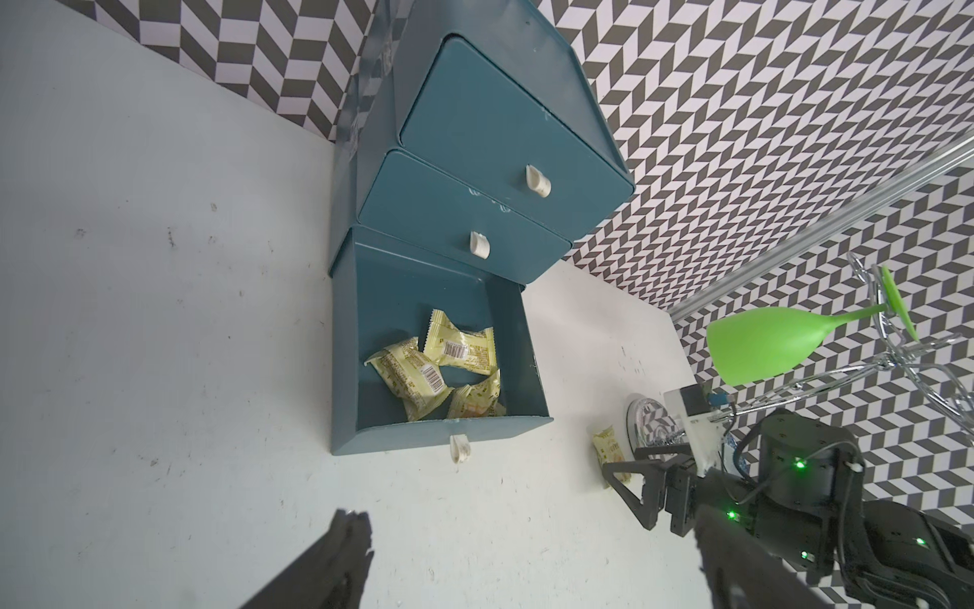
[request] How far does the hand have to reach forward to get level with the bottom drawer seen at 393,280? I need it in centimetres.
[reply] 29.3 cm
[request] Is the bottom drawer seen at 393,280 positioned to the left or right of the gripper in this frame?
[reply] Left
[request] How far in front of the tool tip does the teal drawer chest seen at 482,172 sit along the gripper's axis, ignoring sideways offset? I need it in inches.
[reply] 8.4 in
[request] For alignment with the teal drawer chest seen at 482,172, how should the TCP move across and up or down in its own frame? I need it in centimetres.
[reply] 2.1 cm left and 6.6 cm up
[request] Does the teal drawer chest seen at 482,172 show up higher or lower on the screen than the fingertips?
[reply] Higher
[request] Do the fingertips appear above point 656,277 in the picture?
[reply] No
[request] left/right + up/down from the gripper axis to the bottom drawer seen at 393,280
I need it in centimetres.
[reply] 12.9 cm left and 4.4 cm down
